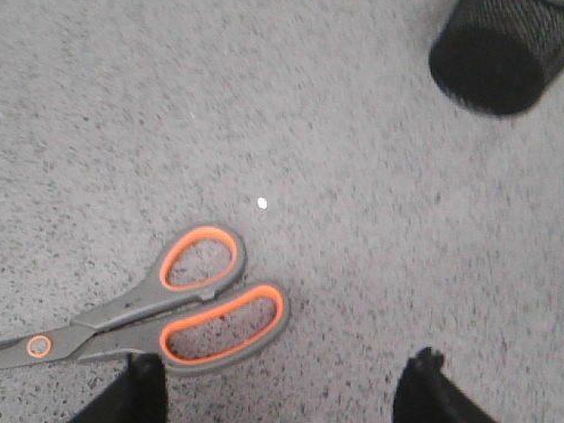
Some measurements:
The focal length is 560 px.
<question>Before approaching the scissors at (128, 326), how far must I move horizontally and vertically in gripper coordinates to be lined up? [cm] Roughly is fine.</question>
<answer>Left by 8 centimeters, down by 7 centimeters</answer>
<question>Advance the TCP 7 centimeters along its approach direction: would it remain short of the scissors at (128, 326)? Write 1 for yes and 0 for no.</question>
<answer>1</answer>
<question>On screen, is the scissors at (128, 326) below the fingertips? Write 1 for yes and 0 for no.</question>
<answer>0</answer>
